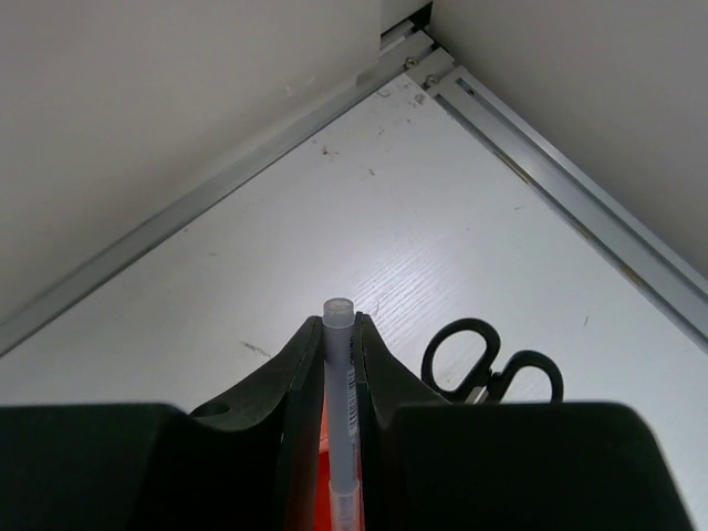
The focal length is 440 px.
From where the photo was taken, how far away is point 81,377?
0.33 m

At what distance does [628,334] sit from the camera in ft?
1.10

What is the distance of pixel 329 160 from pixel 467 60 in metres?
0.19

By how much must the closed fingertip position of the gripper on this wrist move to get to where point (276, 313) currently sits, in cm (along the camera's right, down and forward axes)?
(-5.7, 1.6, 19.2)

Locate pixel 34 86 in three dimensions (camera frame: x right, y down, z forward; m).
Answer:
(-0.172, -0.097, 0.231)

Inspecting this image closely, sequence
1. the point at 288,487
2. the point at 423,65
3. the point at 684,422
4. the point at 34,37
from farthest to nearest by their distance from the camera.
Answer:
the point at 423,65, the point at 684,422, the point at 34,37, the point at 288,487

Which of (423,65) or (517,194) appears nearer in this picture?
(517,194)

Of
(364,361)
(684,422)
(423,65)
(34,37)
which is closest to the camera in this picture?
(364,361)

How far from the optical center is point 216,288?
347 mm

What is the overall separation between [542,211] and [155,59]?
0.31 m

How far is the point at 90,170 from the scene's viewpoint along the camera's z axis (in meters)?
0.30

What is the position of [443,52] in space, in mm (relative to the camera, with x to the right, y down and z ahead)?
(88, -218, 438)

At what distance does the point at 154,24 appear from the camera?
0.25 metres

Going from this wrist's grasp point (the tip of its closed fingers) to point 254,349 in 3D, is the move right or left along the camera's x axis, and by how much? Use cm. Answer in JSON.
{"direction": "left", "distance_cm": 7.2}

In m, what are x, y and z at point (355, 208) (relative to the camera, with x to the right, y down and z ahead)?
(-0.001, -0.051, 0.370)

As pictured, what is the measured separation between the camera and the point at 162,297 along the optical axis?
0.34 metres

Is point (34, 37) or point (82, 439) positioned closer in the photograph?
point (82, 439)

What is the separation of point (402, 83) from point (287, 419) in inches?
15.58

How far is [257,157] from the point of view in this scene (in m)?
0.39

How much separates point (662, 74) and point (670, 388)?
22.8 centimetres

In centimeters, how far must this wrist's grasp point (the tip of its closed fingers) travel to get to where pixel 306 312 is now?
19.6

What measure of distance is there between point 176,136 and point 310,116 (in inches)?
5.00

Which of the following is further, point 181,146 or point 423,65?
point 423,65

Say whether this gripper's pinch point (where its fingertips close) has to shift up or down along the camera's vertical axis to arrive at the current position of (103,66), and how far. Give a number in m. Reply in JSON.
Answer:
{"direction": "up", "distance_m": 0.135}

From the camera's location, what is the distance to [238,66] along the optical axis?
0.32 meters

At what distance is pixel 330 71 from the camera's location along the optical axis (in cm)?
38.9

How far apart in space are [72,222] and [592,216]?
0.42 metres
